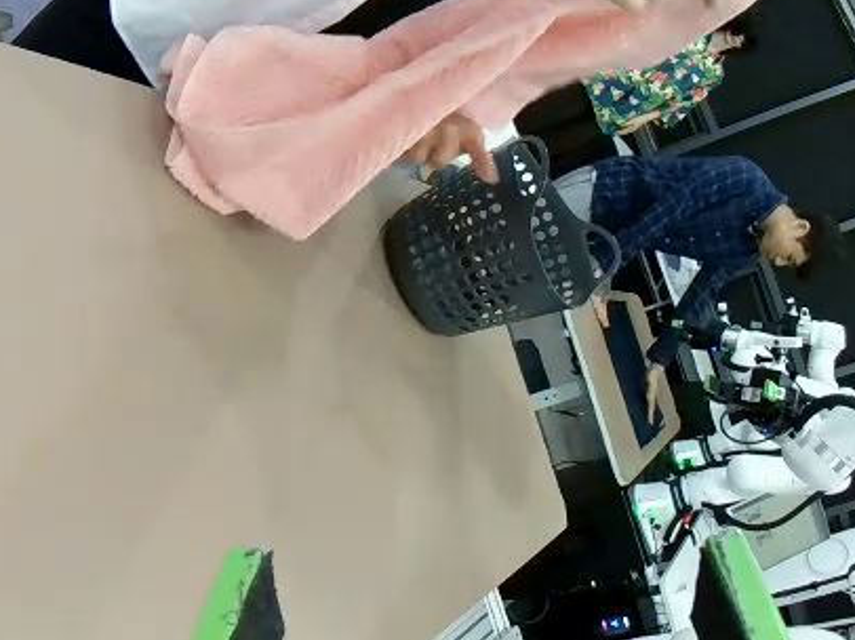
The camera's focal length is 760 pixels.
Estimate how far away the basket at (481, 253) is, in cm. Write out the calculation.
Physical span ≈ 19.9 cm
Edge pixels: (465, 171), (529, 316)
Span in pixels = sqrt((529 - 465)^2 + (316 - 171)^2) = 158 px
Distance = focal length * physical span / span in pixels = 760 * 19.9 / 158 = 95.7 cm
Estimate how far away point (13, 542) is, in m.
0.40
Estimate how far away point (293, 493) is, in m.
0.67
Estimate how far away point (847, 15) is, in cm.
434.5
